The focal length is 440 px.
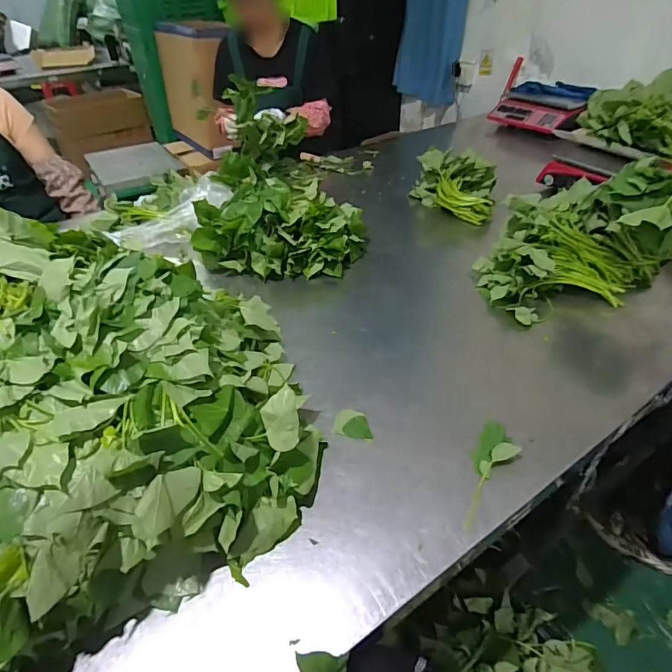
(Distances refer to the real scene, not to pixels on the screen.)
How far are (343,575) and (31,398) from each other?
1.277 feet

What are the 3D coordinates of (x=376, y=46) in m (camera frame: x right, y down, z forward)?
(0.196, -1.409, 2.141)

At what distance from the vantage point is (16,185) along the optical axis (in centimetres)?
129.7

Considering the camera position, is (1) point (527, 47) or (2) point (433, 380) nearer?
(2) point (433, 380)

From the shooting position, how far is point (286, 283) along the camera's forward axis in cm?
97.0

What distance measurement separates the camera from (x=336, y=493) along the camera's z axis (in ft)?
1.873

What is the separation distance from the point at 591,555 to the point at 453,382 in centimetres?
91.6

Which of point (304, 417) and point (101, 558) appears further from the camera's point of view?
point (304, 417)

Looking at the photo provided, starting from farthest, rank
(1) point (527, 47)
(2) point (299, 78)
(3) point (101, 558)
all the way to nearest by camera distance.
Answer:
(1) point (527, 47), (2) point (299, 78), (3) point (101, 558)

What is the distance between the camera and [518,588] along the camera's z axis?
1.180 meters

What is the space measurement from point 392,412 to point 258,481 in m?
0.235

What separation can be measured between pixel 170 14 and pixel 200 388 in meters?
2.349

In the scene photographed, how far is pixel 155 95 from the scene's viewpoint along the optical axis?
90.79 inches

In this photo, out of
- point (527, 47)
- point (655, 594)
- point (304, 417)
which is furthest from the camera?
point (527, 47)

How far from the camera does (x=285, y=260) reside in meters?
0.954

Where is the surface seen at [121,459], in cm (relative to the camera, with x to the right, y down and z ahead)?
(-21.8, 12.5, 44.5)

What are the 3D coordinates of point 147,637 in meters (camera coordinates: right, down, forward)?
(-0.196, 0.312, 0.456)

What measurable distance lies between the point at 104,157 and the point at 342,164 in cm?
134.3

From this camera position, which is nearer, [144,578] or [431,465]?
[144,578]

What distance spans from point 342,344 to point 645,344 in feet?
1.890

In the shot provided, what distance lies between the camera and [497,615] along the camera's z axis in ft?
2.828

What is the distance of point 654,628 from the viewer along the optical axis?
1111 mm

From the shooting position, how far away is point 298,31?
1410mm
